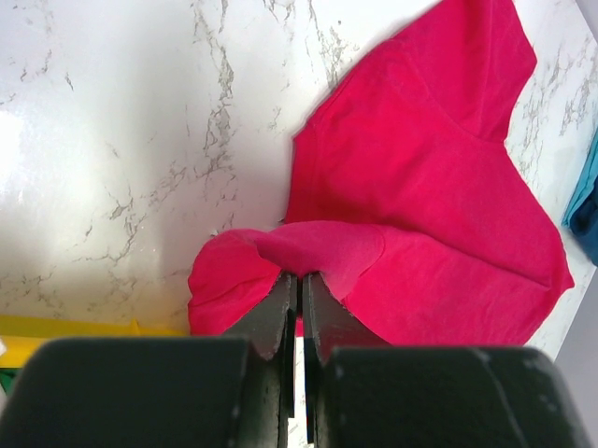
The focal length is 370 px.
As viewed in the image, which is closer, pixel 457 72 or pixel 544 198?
pixel 457 72

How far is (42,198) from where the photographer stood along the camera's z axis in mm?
221

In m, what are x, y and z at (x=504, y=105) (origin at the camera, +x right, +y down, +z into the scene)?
(0.237, -0.142, 0.431)

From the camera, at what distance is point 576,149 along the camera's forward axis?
0.571 m

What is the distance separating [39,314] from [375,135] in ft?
0.980

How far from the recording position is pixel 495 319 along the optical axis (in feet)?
1.703

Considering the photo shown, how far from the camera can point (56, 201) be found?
0.226 m

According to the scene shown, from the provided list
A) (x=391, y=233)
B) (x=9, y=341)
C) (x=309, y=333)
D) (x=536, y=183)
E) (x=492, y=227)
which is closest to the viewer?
(x=309, y=333)

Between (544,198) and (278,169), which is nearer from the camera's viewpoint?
(278,169)

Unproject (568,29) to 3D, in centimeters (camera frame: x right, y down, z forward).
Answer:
(34.5, -25.7, 47.4)

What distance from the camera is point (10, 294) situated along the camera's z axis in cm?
22.6

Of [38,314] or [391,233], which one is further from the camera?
[391,233]

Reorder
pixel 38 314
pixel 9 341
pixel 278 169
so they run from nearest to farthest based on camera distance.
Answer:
pixel 9 341 < pixel 38 314 < pixel 278 169

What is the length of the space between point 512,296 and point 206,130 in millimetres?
486

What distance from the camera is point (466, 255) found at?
17.96 inches

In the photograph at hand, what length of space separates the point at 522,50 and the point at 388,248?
0.284 meters

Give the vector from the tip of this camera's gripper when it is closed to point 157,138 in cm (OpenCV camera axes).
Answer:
(-9.8, -7.8, 9.8)

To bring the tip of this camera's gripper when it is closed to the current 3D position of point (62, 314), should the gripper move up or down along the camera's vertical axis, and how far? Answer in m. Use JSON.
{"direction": "down", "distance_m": 0.041}

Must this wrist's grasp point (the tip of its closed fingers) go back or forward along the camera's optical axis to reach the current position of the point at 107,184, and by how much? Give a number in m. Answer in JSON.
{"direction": "forward", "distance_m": 0.089}

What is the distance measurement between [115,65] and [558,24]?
52.1 centimetres

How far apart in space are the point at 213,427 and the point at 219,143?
25.9 centimetres

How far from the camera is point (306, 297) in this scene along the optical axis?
108 millimetres

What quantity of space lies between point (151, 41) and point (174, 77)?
0.079 feet

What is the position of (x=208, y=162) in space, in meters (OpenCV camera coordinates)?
(-0.071, -0.046, 0.270)

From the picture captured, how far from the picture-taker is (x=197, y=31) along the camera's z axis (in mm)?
243

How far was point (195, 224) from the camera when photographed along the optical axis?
10.92 inches

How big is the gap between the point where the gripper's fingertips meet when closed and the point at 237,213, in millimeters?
156
